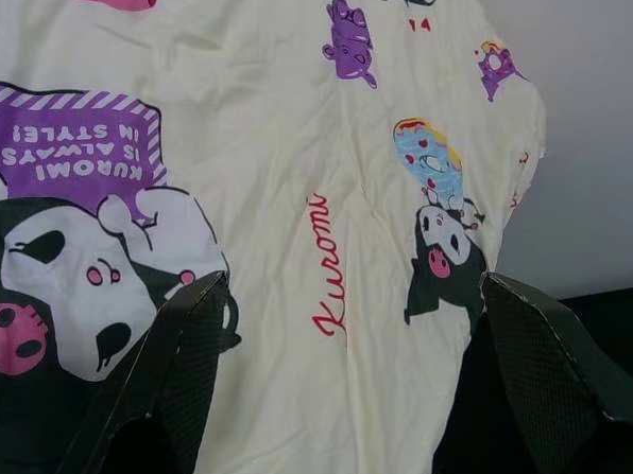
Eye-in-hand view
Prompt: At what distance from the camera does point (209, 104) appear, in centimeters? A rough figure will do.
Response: 37 cm.

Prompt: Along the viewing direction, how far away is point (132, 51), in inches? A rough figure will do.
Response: 13 in.

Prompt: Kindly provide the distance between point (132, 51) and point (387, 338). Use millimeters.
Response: 332 mm.

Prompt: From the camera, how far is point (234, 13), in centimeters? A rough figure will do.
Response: 41 cm.

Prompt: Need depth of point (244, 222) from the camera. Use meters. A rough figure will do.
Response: 0.34 m.

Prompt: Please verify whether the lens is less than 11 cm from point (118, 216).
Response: No.

